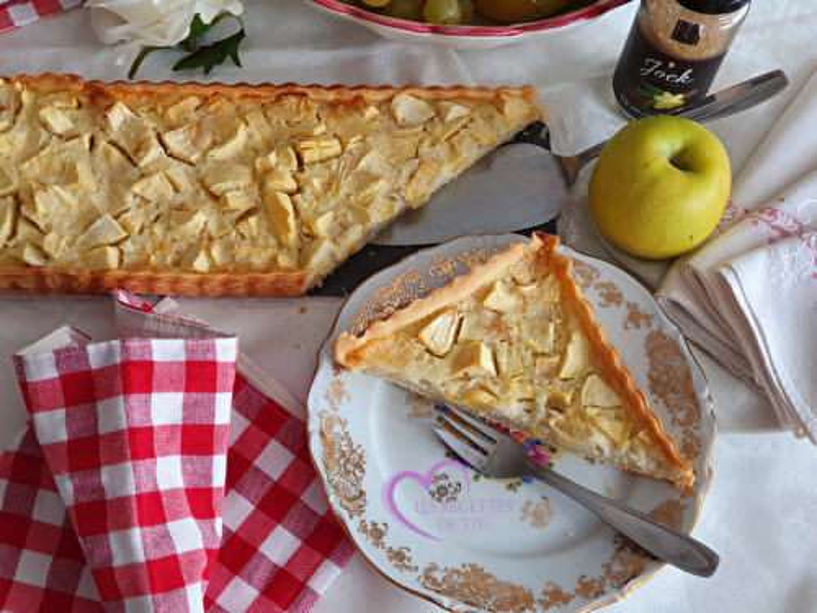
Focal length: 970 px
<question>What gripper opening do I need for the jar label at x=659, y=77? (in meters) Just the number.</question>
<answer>0.056</answer>
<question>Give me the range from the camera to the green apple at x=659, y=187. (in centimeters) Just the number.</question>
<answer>49.7</answer>
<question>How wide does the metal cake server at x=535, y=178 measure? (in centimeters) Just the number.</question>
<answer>5.0</answer>
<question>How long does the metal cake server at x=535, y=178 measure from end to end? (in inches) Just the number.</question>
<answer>10.0</answer>
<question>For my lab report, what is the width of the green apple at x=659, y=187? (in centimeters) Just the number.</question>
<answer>7.8</answer>
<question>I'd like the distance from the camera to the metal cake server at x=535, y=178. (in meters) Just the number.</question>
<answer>0.554</answer>
